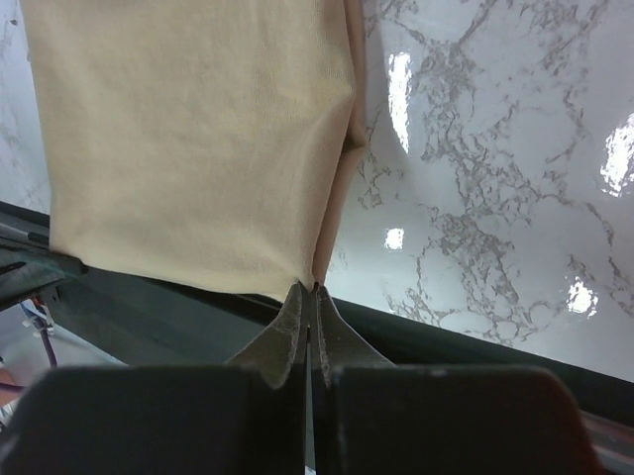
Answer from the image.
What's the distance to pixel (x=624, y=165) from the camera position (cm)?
12.7 centimeters
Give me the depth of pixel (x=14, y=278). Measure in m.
0.261 meters
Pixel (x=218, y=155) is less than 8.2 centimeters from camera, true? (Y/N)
N
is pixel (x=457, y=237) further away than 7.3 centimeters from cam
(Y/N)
Y
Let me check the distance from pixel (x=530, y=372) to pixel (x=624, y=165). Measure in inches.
5.1 inches
